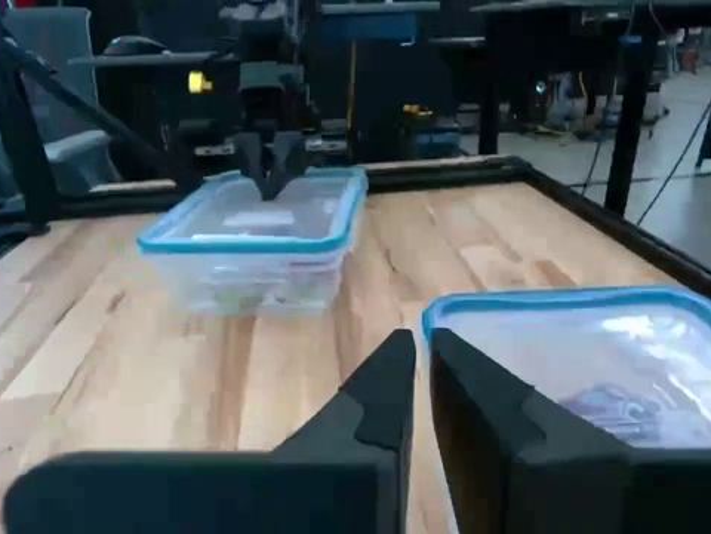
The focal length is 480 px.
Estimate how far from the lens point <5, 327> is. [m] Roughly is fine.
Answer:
0.44
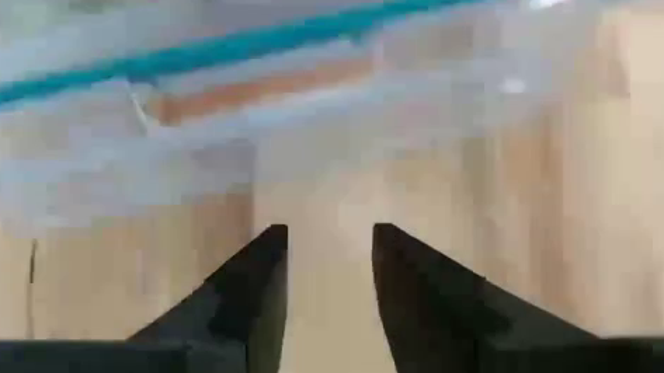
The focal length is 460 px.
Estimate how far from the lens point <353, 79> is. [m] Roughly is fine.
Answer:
0.17
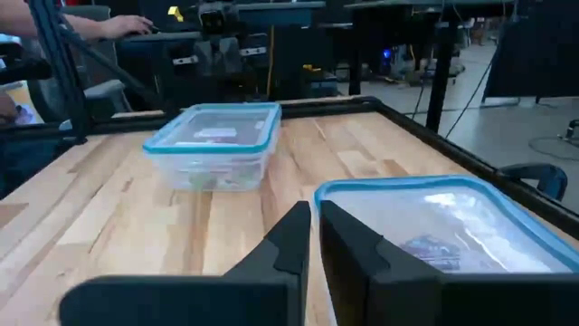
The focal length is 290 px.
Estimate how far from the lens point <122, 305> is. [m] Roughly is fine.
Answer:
0.03
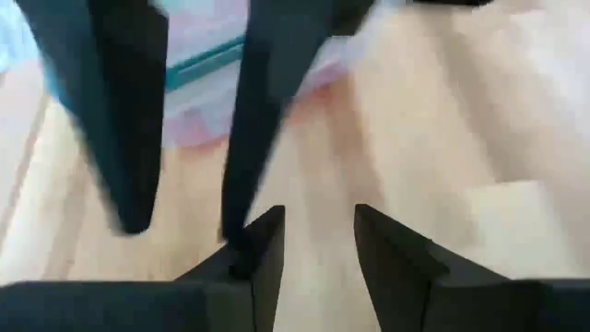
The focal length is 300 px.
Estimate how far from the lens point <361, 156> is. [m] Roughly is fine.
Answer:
0.19
